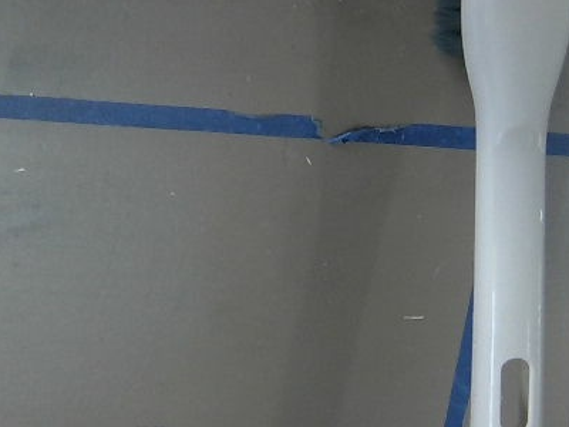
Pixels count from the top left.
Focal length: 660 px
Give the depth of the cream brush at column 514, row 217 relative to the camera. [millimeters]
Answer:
219 mm
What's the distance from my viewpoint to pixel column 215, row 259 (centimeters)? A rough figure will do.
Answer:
30 cm
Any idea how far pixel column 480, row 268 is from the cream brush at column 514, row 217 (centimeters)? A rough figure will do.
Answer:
2 cm
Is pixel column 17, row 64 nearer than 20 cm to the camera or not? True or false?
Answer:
false
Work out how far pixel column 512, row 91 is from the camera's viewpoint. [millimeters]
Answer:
214 mm
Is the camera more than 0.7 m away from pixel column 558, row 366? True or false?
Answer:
false
